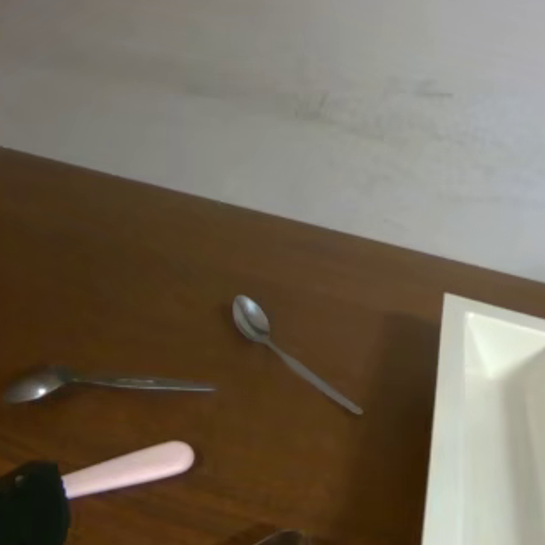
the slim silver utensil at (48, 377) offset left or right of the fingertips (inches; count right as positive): -6.9
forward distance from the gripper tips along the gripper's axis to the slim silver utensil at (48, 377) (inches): 8.3
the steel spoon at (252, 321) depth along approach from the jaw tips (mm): 312
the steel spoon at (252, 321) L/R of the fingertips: left
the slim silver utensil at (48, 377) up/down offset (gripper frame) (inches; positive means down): 4.9
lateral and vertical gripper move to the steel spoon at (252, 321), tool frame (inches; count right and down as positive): [-2.5, 5.6]
